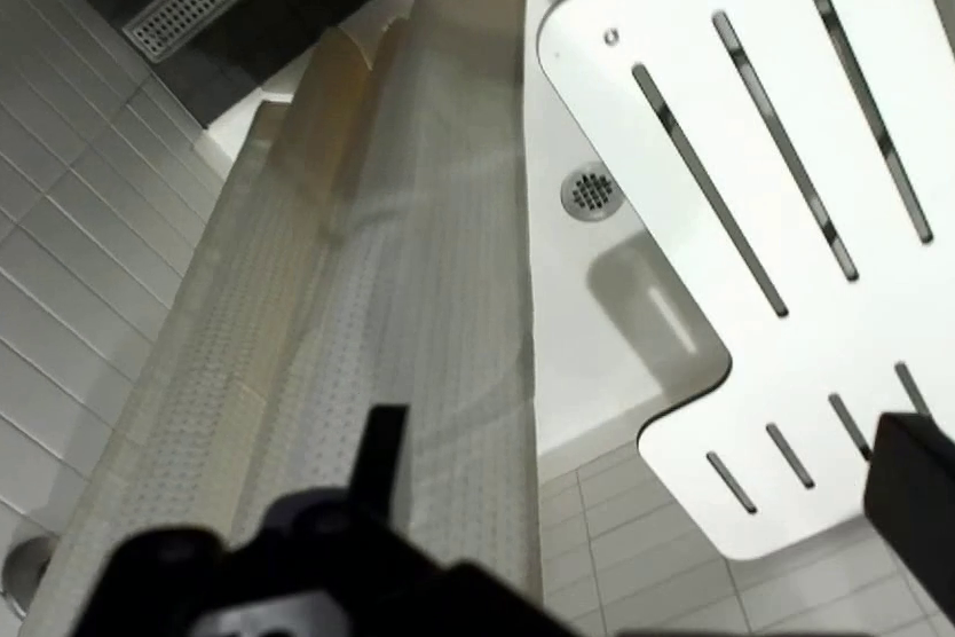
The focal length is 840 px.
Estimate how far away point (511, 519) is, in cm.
39.6
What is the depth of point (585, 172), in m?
1.474
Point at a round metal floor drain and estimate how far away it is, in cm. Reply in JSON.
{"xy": [592, 197], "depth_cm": 149.8}
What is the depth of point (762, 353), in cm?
108.4
